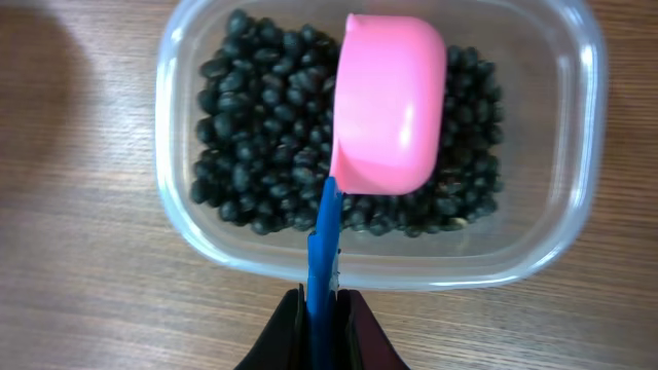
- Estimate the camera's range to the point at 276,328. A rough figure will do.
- About 7 cm.
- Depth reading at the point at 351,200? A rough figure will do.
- About 16 cm.
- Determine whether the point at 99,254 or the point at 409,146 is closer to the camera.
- The point at 409,146.
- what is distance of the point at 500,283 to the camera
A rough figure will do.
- About 19 cm.
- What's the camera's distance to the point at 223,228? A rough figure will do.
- About 20 cm.
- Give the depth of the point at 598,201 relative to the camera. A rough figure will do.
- About 19 cm.
